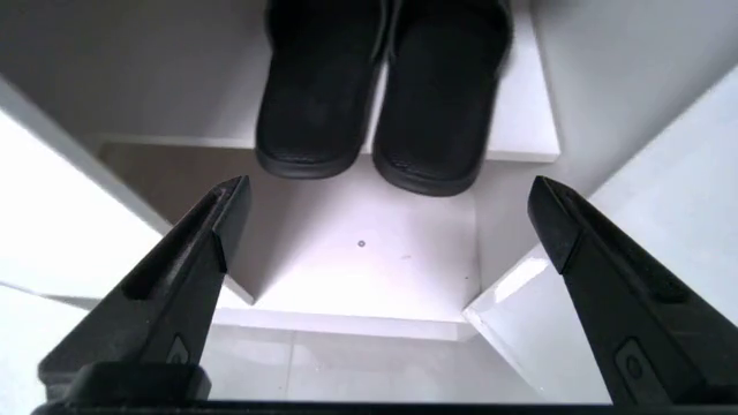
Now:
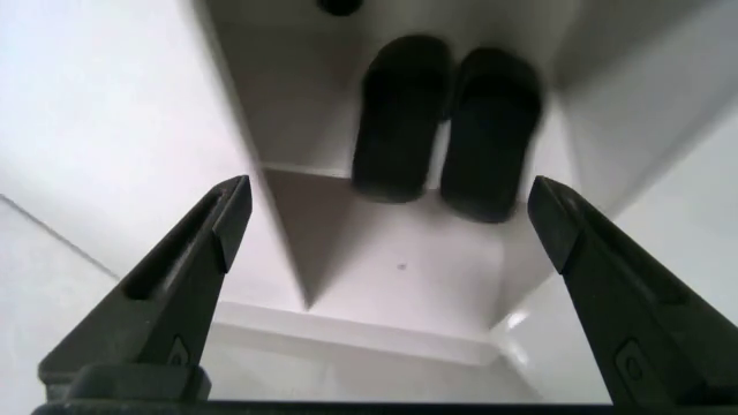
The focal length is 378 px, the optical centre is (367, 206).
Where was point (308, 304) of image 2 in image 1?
[253, 298]
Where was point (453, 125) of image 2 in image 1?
[391, 64]
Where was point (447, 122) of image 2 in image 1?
[386, 61]
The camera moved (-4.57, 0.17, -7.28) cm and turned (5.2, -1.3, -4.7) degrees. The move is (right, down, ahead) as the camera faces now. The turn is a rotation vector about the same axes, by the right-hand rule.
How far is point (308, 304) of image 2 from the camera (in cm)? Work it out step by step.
Same point in image 1: (253, 298)
Lens distortion: small
With the camera's turn undone = (253, 298) rotated by (-5.2, 1.3, 4.7) degrees = (251, 325)
Shift in x = 251 - 308 = -57 px
Pixels from centre = 251 - 367 = -116 px
Depth = (focal length · move right - pixels from centre · move ahead) / shift = (378 · (-4.57) - (-116) · (-7.28)) / (-57) = (-1727.46 - 844.48) / (-57) = -2571.94 / (-57) = 45.1 cm
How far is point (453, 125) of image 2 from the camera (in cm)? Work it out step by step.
Same point in image 1: (391, 64)
Lens distortion: small
With the camera's turn undone = (391, 64) rotated by (-5.2, 1.3, 4.7) degrees = (409, 104)
Shift in x = 409 - 453 = -44 px
Pixels from centre = 409 - 367 = 42 px
Depth = (focal length · move right - pixels from centre · move ahead) / shift = (378 · (-4.57) - 42 · (-7.28)) / (-44) = (-1727.46 - (-305.76)) / (-44) = -1421.7 / (-44) = 32.3 cm
